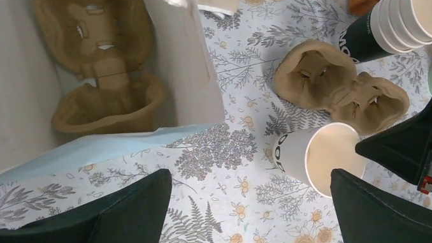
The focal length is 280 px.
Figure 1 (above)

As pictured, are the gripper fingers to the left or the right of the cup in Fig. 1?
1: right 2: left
2
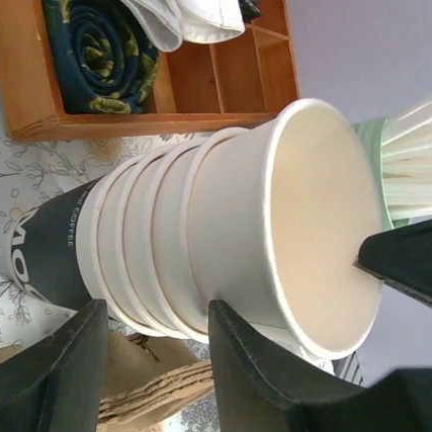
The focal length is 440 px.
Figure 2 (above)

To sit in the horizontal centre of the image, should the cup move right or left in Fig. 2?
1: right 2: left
2
